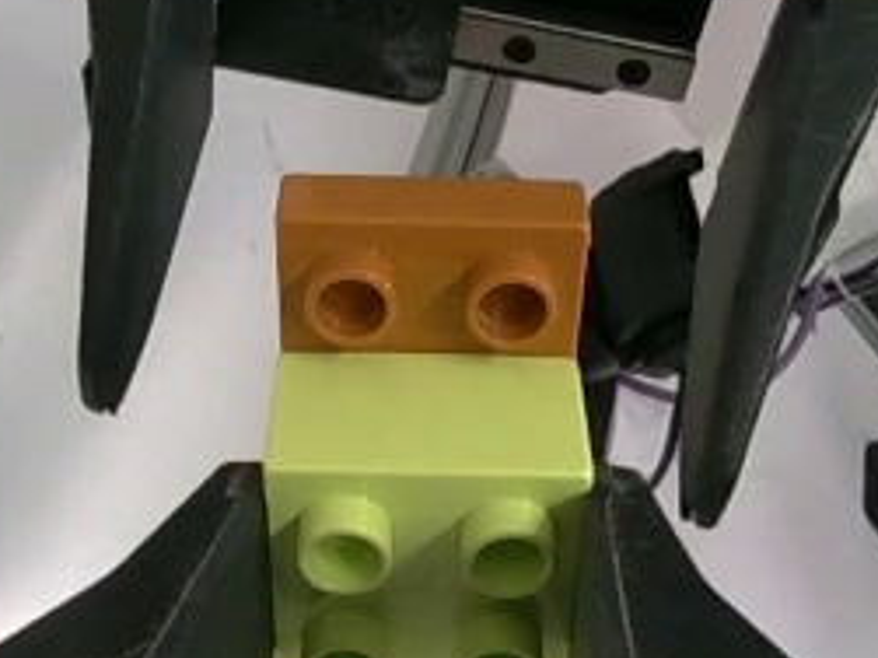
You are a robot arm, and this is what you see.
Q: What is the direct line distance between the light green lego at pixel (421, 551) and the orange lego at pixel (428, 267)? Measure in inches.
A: Approx. 1.4in
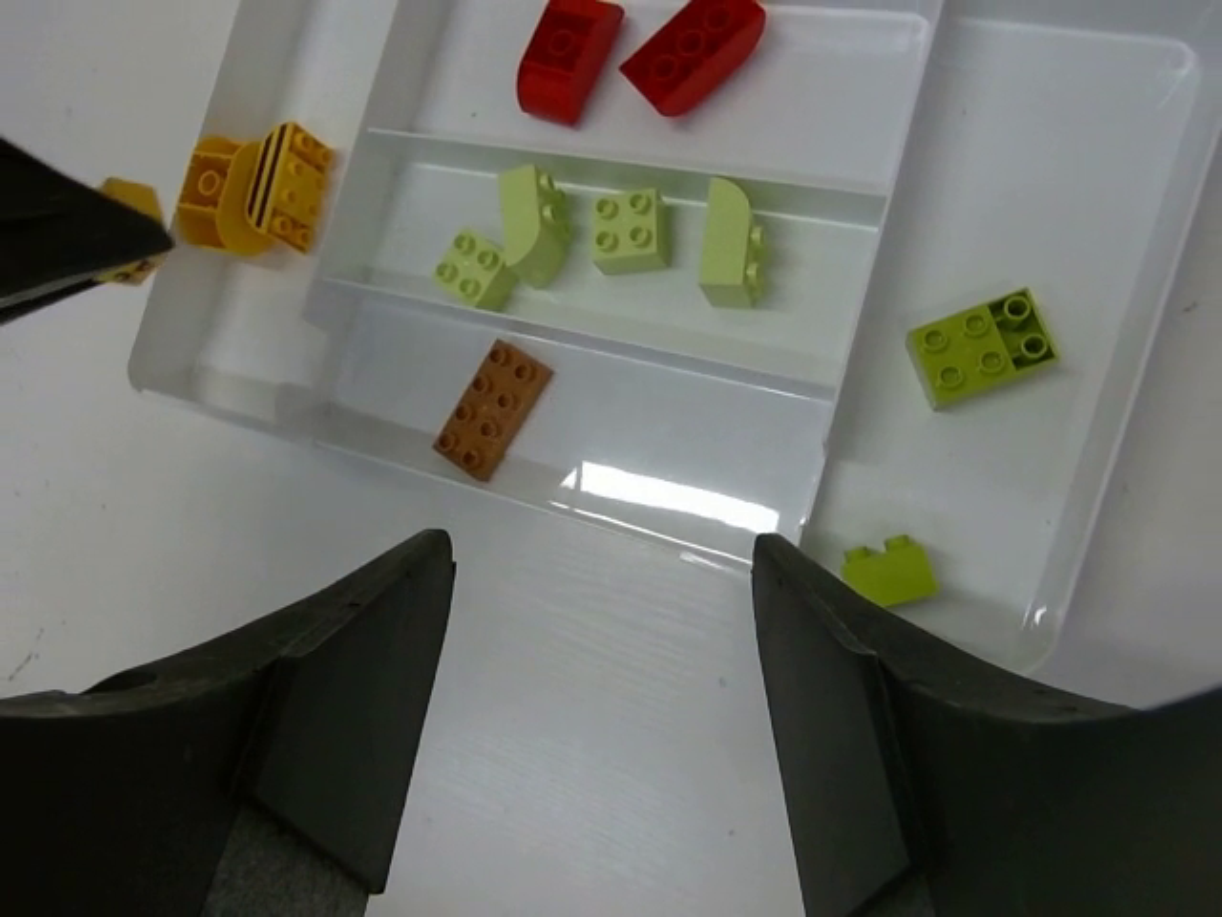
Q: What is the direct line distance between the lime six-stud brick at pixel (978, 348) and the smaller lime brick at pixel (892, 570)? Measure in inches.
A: Approx. 3.7in
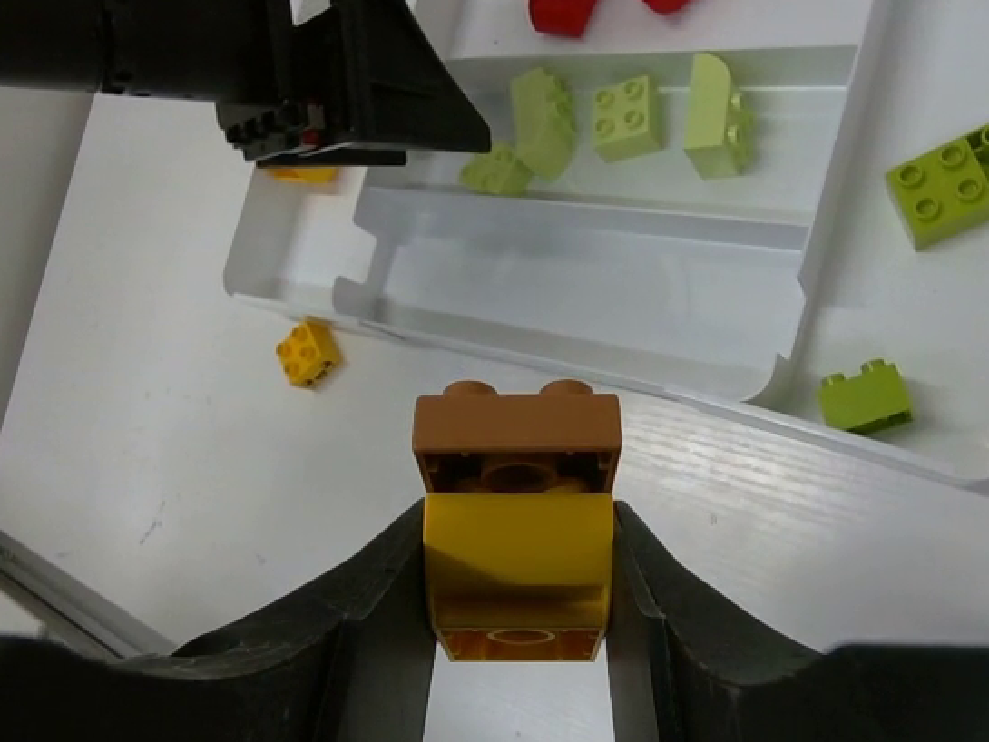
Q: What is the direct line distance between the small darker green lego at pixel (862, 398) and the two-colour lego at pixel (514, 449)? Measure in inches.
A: Approx. 8.3in
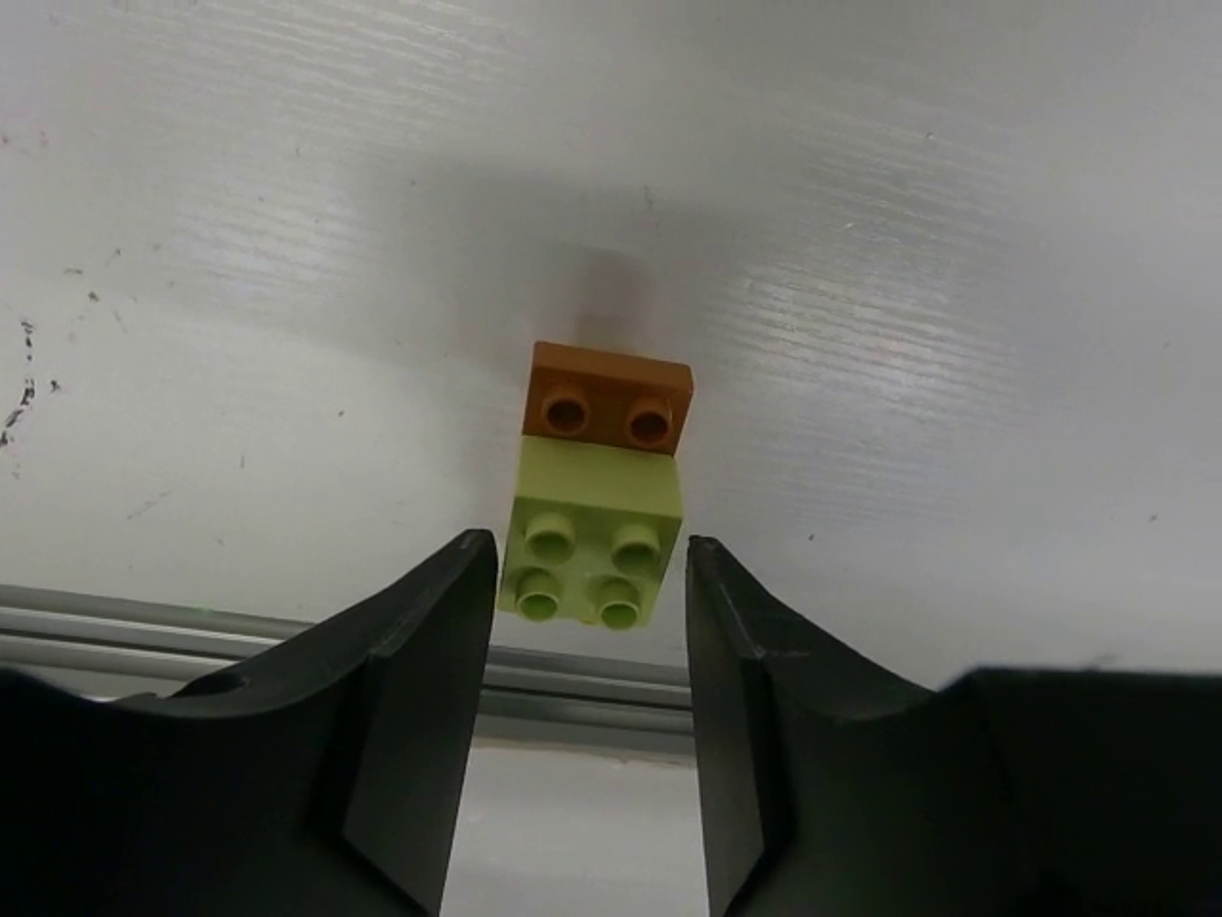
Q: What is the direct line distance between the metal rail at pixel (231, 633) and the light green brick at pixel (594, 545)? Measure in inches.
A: Approx. 5.8in
